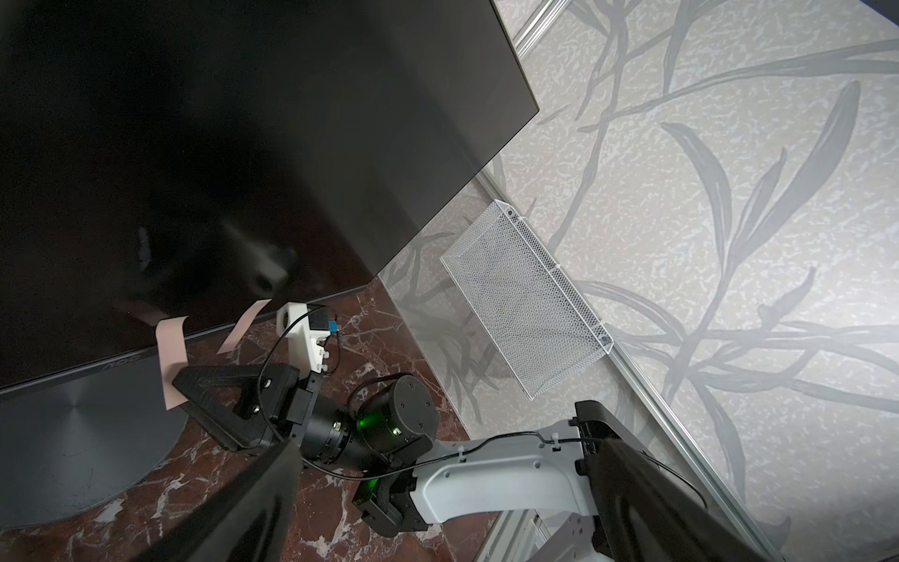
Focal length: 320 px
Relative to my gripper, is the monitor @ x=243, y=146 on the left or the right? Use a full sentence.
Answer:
To line up with the monitor @ x=243, y=146, the gripper must shift left.
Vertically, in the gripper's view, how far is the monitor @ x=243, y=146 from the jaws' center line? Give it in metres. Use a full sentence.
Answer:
In the wrist camera image, the vertical offset of the monitor @ x=243, y=146 from the gripper's pointing line is 0.071 m up.
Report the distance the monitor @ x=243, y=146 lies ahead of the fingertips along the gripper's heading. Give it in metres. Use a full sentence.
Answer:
Projected onto the approach axis, the distance from the fingertips to the monitor @ x=243, y=146 comes to 0.116 m.
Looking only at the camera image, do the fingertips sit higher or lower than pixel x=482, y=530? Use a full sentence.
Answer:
In the camera image, the fingertips appear higher than pixel x=482, y=530.
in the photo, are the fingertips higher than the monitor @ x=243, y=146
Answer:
No.
